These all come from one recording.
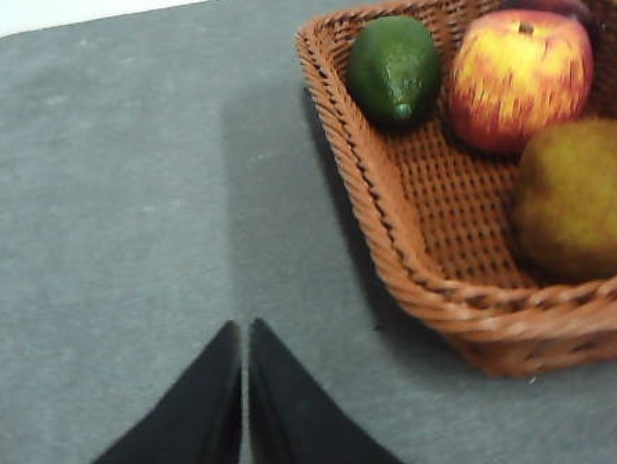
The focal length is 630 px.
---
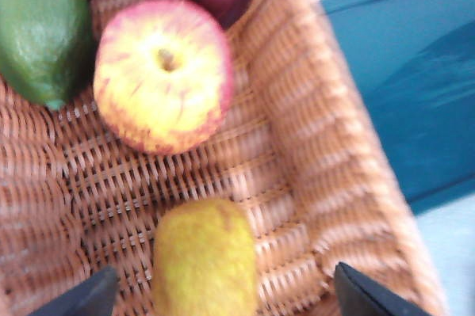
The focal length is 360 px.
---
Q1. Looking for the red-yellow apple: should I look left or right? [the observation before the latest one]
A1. right

